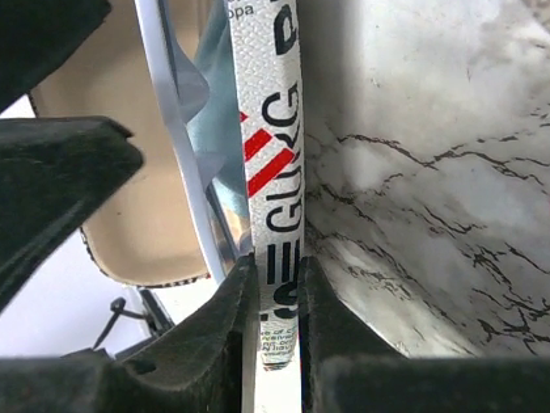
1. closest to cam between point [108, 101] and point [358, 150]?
point [358, 150]
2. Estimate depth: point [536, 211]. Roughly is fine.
9 centimetres
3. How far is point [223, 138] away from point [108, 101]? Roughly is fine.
4 centimetres
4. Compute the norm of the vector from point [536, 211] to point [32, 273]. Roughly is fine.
10 centimetres
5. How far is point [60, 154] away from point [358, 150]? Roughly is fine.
8 centimetres
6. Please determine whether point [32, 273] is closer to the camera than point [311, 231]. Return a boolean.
true
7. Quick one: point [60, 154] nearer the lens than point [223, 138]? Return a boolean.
true
